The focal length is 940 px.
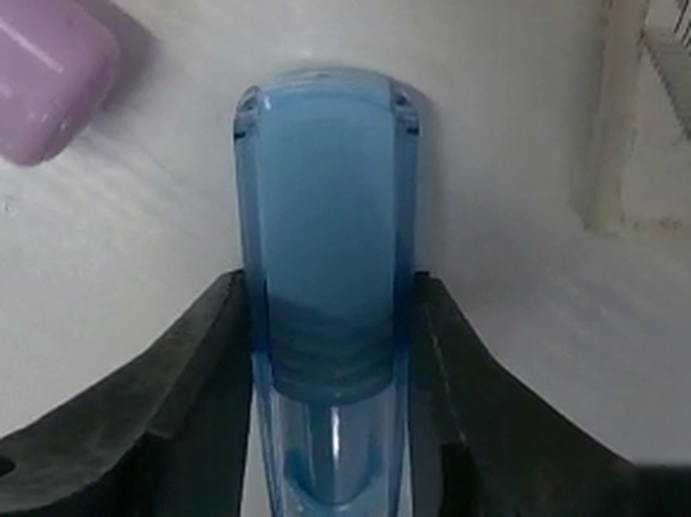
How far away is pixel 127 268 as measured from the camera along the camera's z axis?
0.502 ft

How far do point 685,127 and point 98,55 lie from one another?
7.9 centimetres

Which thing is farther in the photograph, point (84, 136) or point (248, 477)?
point (248, 477)

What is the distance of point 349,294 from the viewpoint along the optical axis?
0.136 metres

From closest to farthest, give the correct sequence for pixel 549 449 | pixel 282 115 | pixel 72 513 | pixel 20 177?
pixel 72 513
pixel 549 449
pixel 282 115
pixel 20 177

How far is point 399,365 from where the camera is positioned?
14.5 cm

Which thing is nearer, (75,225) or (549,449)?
(549,449)

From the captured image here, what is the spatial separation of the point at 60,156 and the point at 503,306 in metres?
0.074

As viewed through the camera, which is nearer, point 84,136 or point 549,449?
point 549,449

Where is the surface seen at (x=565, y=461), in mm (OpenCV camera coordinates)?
(18, 17, 78)

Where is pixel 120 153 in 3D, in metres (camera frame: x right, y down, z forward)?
(-0.035, -0.016, 0.145)

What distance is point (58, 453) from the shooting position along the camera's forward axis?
81 mm

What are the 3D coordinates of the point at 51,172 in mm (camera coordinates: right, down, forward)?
(-46, -14, 147)

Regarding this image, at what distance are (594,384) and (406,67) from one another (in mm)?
61

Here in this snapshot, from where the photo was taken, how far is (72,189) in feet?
0.486

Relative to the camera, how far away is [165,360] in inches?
4.18

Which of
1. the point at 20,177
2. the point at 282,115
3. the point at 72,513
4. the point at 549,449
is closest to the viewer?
the point at 72,513

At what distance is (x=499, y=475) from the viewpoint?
74mm

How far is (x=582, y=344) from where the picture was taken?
15.2cm

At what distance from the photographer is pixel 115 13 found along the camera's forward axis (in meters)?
0.136

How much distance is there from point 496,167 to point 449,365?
0.153 feet

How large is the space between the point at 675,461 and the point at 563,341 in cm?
3.0

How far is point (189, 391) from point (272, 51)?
0.060 meters
